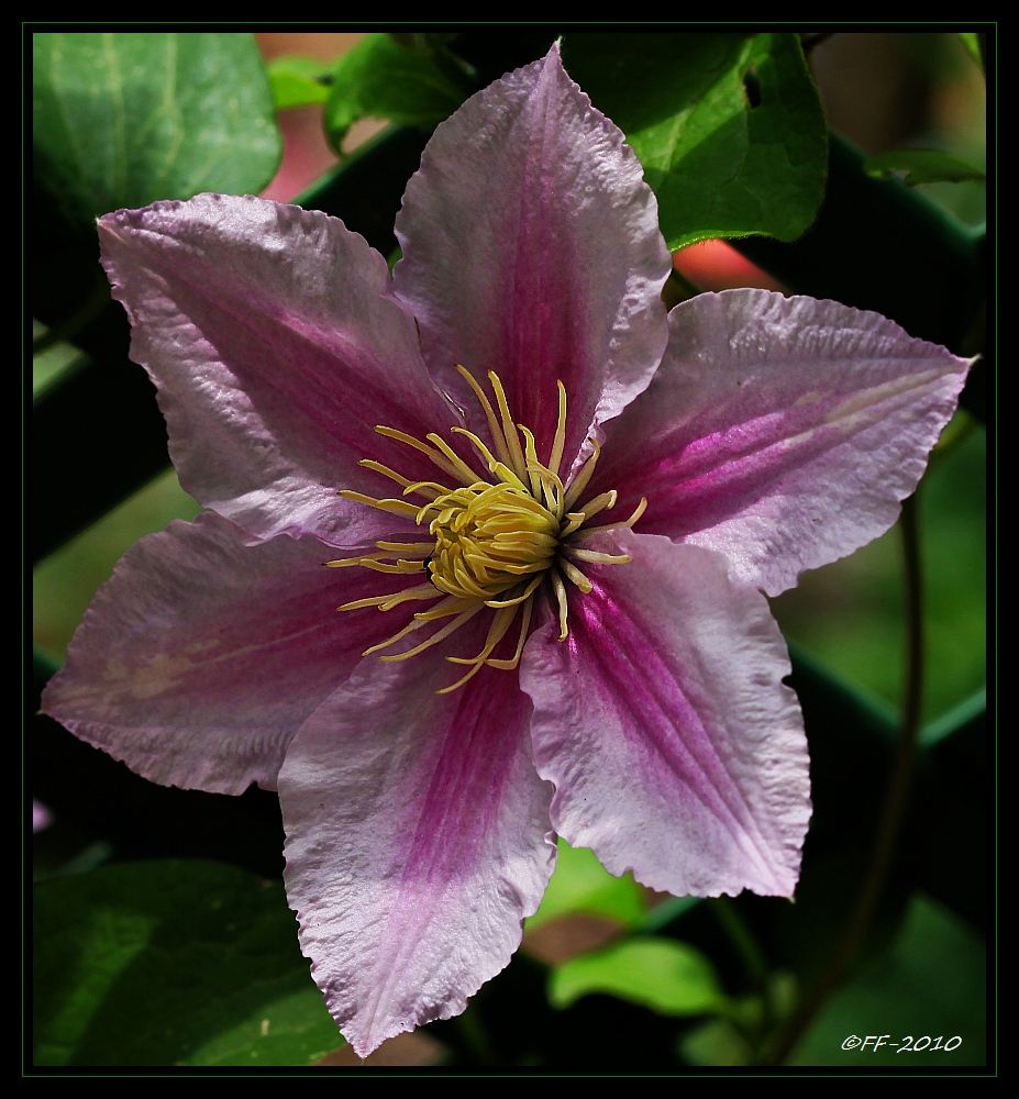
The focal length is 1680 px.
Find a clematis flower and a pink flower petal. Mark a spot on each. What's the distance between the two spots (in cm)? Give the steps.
Clematis flower: pixel (483, 542), depth ≈ 22.1 cm
Pink flower petal: pixel (535, 253), depth ≈ 22.0 cm
Difference in the image plane ≈ 3.9 cm
Depth difference = 22.1 - 22.0 = 0.1 cm
Distance = √(difference in the image plane² + depth difference²) = √(3.9² + 0.1²) = 3.9 cm
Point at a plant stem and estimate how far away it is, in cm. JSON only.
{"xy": [890, 803], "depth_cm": 29.1}
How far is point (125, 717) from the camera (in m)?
0.23
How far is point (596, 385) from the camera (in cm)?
22.0
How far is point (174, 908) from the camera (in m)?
0.27
